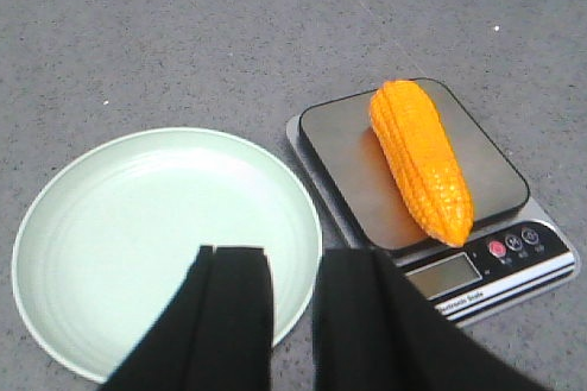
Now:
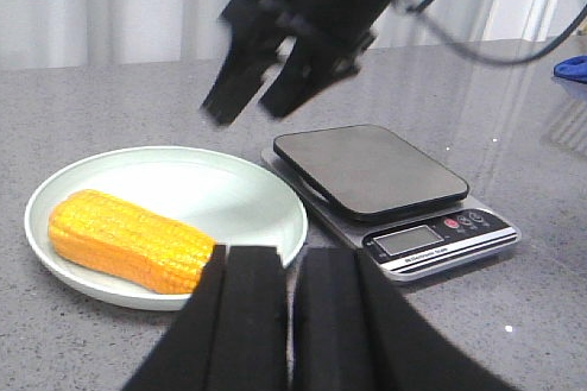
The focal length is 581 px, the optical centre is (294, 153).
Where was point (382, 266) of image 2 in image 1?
hidden
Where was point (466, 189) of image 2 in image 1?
[526, 197]
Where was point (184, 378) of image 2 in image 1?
on the gripper
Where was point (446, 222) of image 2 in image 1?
[490, 247]
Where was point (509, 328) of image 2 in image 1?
out of view
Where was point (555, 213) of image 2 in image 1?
out of view
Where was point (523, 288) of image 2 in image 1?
[567, 338]
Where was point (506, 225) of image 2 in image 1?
[565, 248]
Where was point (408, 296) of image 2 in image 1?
hidden
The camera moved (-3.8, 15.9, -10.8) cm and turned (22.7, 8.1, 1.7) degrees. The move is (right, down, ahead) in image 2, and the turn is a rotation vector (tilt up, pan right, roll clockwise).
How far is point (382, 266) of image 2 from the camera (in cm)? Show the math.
In image 1: hidden, so can't triangulate
Depth: about 40.9 cm
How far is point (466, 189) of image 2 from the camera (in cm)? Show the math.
In image 1: (526, 197)
Lens distortion: small
Corrected for the turn = (526, 197) rotated by (-22.7, -8.1, -1.7) degrees = (460, 435)
Shift in y = 435 - 189 = 246 px
Pixels from centre = 435 - 153 = 282 px
Depth = (focal length * move down - pixels from centre * move ahead) / shift = (581 * 15.9 - 282 * (-10.8)) / 246 = (9237.9 - (-3045.6)) / 246 = 12283.5 / 246 = 49.9 cm
